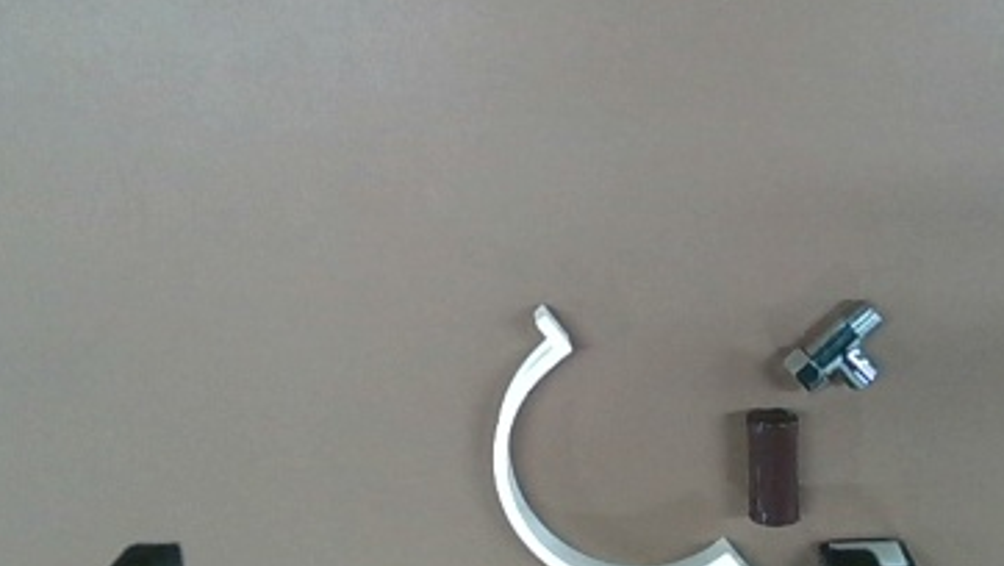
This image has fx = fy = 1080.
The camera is 61 cm above the tabletop.
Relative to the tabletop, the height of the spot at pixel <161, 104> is 0 cm.
